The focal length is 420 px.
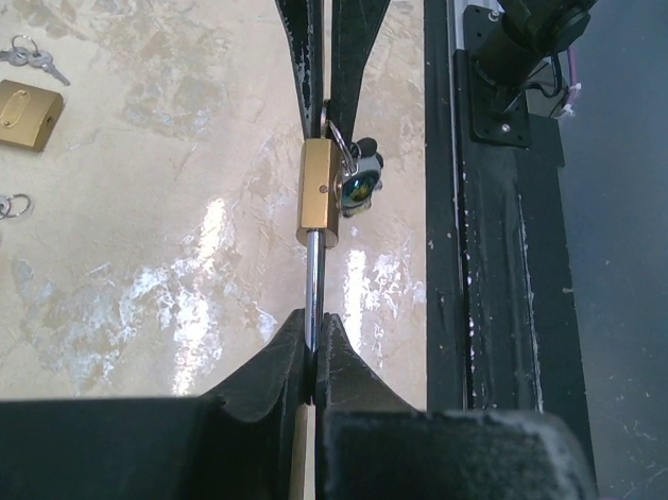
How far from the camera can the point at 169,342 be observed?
320 millimetres

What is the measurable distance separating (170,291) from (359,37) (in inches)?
10.93

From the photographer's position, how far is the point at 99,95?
0.38 meters

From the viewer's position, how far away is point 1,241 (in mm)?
320

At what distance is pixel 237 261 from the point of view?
0.35m

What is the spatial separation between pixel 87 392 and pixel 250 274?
14.5 cm

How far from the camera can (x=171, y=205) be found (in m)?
0.36

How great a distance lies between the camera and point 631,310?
0.41 meters

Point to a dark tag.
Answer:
(357, 188)

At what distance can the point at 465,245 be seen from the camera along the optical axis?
1.319 feet

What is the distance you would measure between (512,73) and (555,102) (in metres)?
0.08

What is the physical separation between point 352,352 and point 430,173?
0.36 metres

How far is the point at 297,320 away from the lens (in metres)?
0.13

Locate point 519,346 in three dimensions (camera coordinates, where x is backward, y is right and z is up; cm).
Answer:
(-37.3, 17.0, -8.8)

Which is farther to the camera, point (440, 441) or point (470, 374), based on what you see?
point (470, 374)

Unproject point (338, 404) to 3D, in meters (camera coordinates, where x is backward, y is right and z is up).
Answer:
(-0.072, 0.001, -0.027)

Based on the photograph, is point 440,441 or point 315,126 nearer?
point 440,441

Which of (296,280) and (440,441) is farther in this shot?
(296,280)
